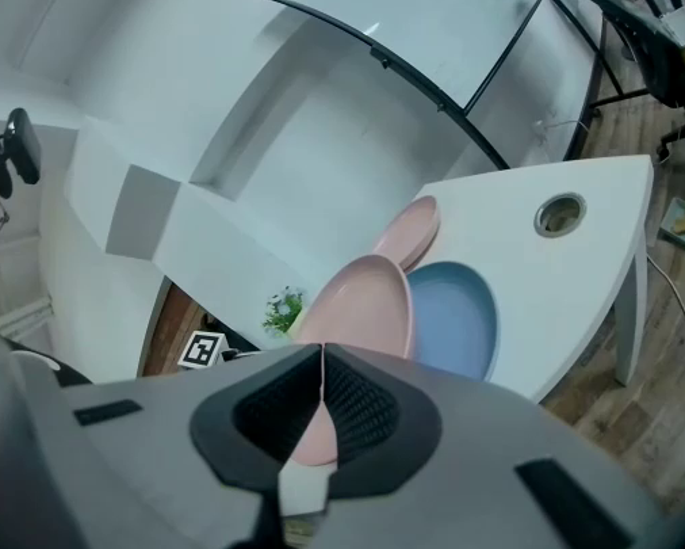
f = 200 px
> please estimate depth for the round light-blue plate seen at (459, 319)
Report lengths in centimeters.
22.9 cm.
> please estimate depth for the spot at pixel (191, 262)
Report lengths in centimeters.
71.2 cm.
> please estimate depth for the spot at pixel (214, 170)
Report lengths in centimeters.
73.3 cm.
